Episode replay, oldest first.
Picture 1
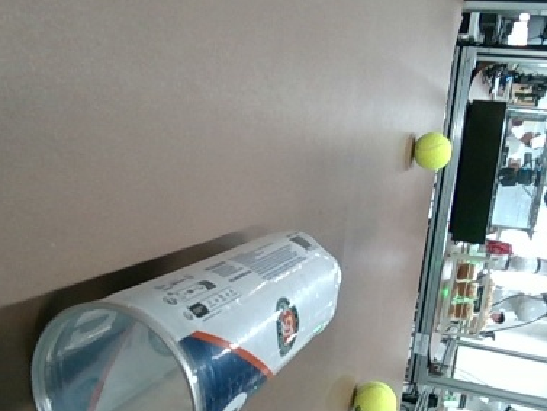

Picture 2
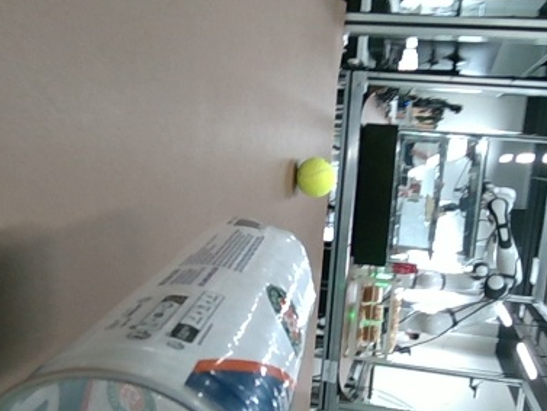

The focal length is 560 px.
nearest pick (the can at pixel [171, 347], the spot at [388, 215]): can at pixel [171, 347]
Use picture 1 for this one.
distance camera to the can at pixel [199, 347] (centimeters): 22
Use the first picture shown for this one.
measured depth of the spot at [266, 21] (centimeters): 38
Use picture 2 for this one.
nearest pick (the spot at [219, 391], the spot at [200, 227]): spot at [219, 391]
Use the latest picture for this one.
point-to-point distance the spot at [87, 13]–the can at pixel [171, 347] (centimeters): 26
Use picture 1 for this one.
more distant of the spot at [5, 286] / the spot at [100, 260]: spot at [100, 260]
